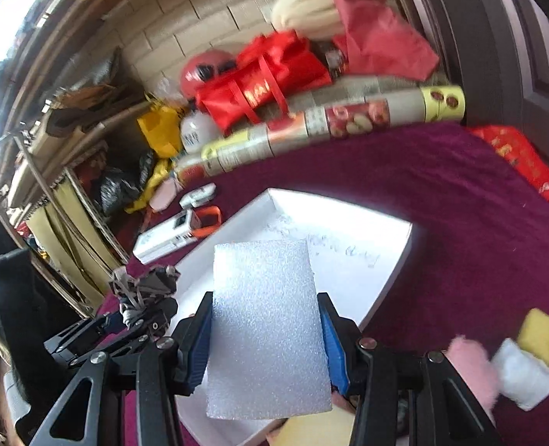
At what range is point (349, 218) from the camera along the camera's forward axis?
28.5cm

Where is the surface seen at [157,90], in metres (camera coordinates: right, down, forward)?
(-0.466, -0.547, 0.769)

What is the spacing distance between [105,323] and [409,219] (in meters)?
0.37

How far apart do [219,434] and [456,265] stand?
1.003 ft

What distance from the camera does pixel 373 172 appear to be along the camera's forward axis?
0.40 m

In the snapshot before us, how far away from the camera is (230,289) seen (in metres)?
0.11

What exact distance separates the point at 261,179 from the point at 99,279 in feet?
4.27

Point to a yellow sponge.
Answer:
[543, 334]

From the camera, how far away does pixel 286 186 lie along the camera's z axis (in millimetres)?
472

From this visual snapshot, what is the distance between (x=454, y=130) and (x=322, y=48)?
514mm

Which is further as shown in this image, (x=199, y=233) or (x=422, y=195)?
(x=199, y=233)

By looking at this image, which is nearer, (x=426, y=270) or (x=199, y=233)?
(x=426, y=270)

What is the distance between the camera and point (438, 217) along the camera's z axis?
268 mm

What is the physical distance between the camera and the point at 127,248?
3.380ft

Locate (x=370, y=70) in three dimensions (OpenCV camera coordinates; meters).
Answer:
(0.274, -0.436, 0.532)

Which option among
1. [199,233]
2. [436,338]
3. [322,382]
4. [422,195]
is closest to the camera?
[322,382]

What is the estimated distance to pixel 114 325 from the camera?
157 mm

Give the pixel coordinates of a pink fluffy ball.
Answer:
(469, 365)

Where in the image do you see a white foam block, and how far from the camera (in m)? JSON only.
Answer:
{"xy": [265, 326], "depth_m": 0.096}

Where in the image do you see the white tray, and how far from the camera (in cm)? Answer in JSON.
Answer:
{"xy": [365, 276], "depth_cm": 25.0}

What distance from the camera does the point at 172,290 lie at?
18.3 centimetres
